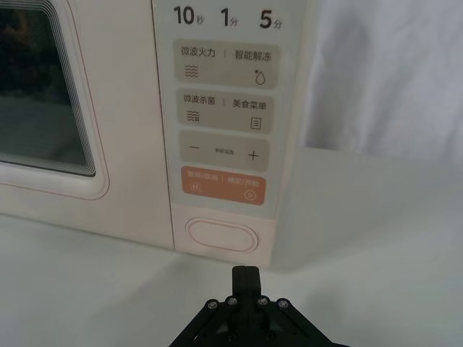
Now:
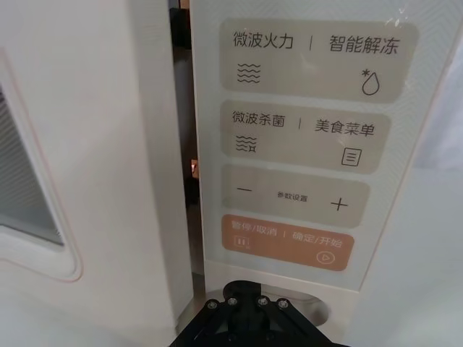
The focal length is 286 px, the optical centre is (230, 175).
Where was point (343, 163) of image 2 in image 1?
[251, 127]
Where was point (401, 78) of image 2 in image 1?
[276, 75]
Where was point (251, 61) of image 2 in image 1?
[192, 64]
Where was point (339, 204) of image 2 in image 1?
[253, 155]
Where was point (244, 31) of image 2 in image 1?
[187, 46]
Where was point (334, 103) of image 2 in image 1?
[241, 89]
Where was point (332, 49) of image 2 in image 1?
[236, 57]
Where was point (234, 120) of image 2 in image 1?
[185, 100]
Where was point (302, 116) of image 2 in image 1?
[224, 97]
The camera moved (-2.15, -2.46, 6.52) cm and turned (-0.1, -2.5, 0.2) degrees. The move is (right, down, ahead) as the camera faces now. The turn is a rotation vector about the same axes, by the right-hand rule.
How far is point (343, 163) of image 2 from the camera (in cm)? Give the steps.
In image 1: (251, 127)
Lens distortion: small
Without the rotation = (251, 127) rotated by (0.1, 2.5, -0.2) degrees = (263, 126)
Disparity in x = 263 − 343 = -80 px
Pixels from centre = 263 − 230 = 33 px
Depth = (focal length × move right − pixels from centre × move ahead) / disparity = (286 × (-2.15) − 33 × 6.52) / (-80) = (-614.9 − 215.16) / (-80) = -830.06 / (-80) = 10.4 cm
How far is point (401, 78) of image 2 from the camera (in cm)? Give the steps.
In image 1: (276, 75)
Lens distortion: small
Without the rotation = (276, 75) rotated by (0.1, 2.5, -0.2) degrees = (289, 73)
Disparity in x = 289 − 401 = -112 px
Pixels from centre = 289 − 230 = 59 px
Depth = (focal length × move right − pixels from centre × move ahead) / disparity = (286 × (-2.15) − 59 × 6.52) / (-112) = (-614.9 − 384.68) / (-112) = -999.58 / (-112) = 8.9 cm
